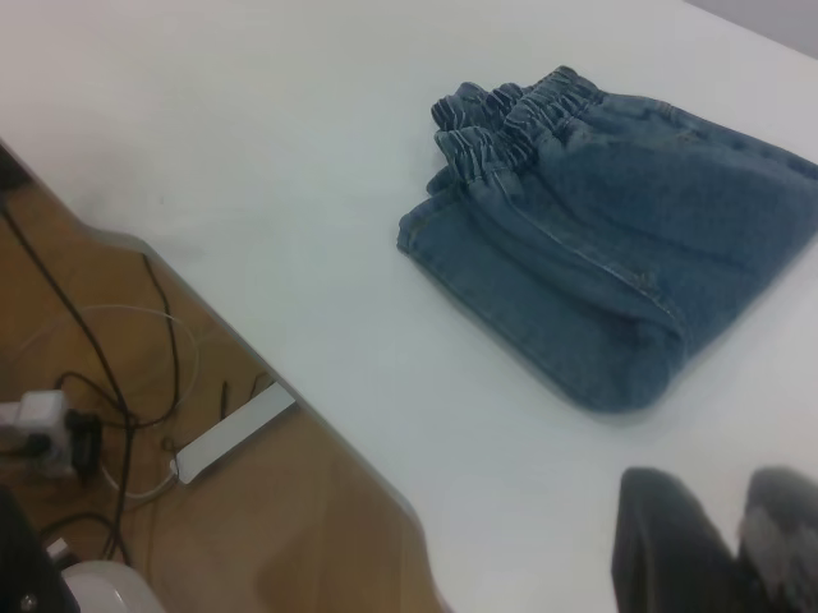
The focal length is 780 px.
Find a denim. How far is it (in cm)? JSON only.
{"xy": [606, 226], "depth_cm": 56.1}
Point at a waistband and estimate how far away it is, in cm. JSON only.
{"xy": [492, 130], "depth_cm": 59.9}
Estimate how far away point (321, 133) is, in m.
0.684
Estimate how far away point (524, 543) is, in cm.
44.7
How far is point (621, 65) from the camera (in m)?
0.730
